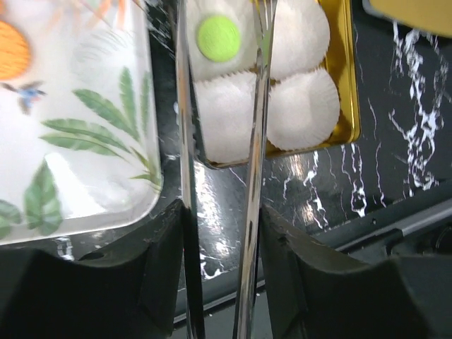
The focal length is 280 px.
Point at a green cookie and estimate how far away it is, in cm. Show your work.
Pixel: (218, 37)
Edges: (218, 15), (218, 62)
Apparent span = 62 − 15 = 47 px
Real span ≈ 4.6 cm
Distance = focal length × real span / apparent span = 280 × 4.6 / 47 = 27.4 cm
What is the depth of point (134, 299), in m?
0.058
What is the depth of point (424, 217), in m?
0.399
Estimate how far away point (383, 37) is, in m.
0.341
